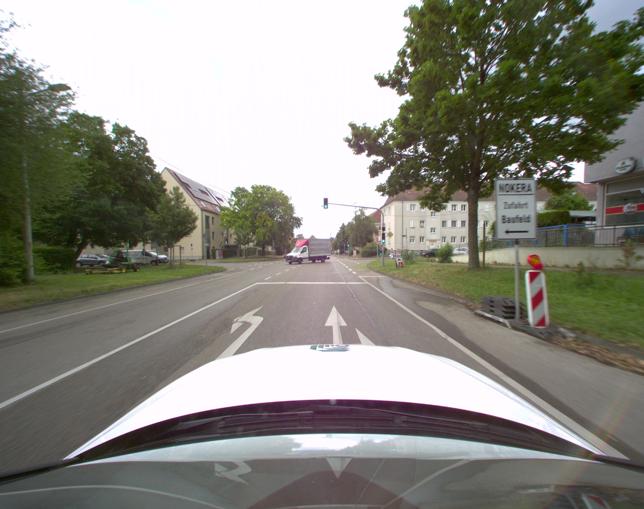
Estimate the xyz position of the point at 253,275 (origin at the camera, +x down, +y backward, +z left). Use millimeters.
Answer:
(1534, -17101, 5221)

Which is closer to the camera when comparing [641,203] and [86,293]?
[86,293]

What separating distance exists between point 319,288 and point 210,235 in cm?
4086

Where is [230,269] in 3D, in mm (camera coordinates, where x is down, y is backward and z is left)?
(1548, -23331, 9247)

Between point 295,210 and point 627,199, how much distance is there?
139 feet

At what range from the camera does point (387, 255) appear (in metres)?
42.7

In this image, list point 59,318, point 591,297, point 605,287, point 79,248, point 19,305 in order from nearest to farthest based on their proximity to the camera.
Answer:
point 591,297
point 605,287
point 59,318
point 19,305
point 79,248

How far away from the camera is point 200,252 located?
4149 cm

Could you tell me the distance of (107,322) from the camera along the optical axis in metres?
5.58

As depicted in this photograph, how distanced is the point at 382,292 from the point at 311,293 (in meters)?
2.76

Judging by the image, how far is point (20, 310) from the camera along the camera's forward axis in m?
6.87

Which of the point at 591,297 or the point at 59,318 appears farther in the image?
the point at 59,318

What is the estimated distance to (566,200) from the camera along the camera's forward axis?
20241mm

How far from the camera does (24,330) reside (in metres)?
5.11

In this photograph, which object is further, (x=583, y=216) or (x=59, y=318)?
(x=583, y=216)

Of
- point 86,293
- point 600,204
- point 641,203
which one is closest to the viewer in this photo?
point 86,293

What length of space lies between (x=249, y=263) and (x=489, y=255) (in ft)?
90.8

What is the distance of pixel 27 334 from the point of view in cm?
486

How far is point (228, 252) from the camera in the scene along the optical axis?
48.5m

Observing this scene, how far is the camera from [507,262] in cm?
1471

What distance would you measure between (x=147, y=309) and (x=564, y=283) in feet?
37.8

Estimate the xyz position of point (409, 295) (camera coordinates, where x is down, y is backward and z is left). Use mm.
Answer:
(1498, -8641, -2978)

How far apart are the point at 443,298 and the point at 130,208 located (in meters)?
24.3
